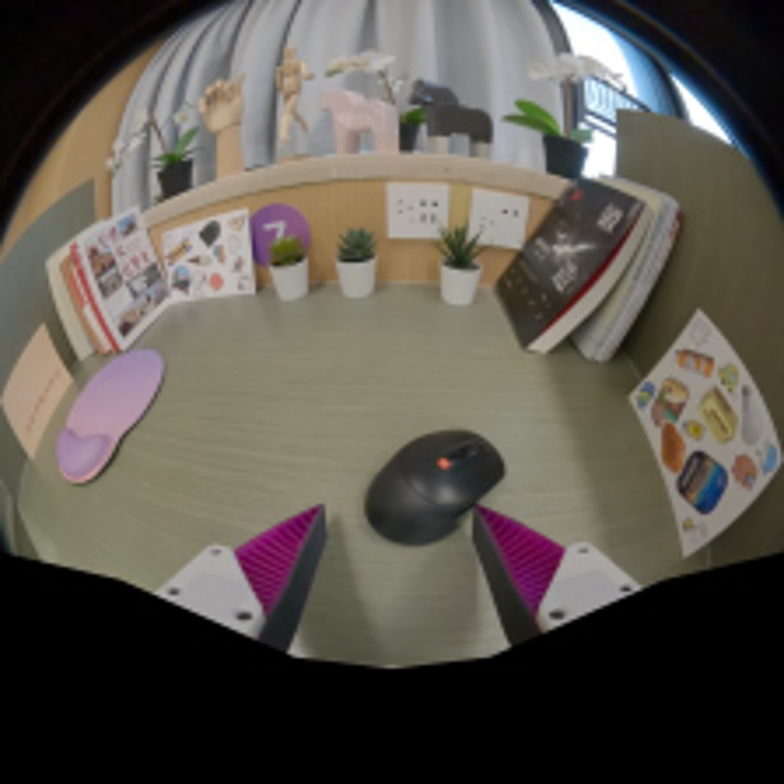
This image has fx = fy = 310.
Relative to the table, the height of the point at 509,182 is 0.18 m.
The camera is 0.21 m above the table.
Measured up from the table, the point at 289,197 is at 0.15 m.
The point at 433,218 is 0.11 m above the table.
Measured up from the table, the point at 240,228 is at 0.12 m.
